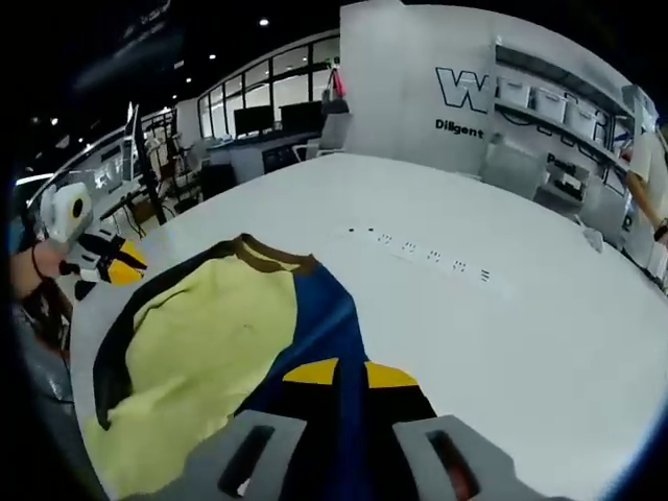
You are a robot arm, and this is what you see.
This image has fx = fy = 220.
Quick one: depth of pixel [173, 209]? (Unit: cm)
243.2cm.
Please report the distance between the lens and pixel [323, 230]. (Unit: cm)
37.6cm.
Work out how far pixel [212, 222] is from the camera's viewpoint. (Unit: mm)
424mm.
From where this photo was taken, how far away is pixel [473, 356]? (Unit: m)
0.183m.
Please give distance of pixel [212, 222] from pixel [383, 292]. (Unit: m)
0.403m.
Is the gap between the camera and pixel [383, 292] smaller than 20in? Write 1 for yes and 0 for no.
1
